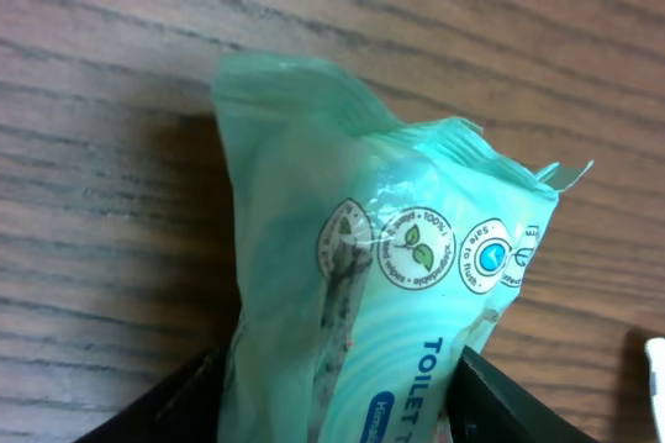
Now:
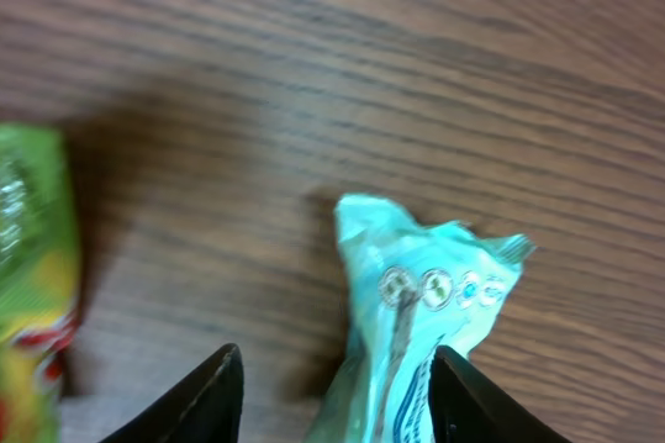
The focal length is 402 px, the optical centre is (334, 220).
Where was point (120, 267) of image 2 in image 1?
out of view
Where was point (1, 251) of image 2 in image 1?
out of view
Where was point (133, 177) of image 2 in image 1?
out of view
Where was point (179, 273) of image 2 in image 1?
out of view
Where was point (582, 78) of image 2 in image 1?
out of view
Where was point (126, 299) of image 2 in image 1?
out of view
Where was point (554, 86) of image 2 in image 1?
out of view
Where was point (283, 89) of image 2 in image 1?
out of view
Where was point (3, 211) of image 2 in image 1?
out of view
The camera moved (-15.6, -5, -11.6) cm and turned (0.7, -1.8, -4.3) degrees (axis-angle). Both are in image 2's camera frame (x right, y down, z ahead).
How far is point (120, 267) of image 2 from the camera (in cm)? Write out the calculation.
Same point in image 1: out of view, so can't triangulate
Depth ~ 14.8 cm
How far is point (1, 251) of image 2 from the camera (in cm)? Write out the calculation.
Same point in image 1: out of view, so can't triangulate
Depth ~ 9.6 cm
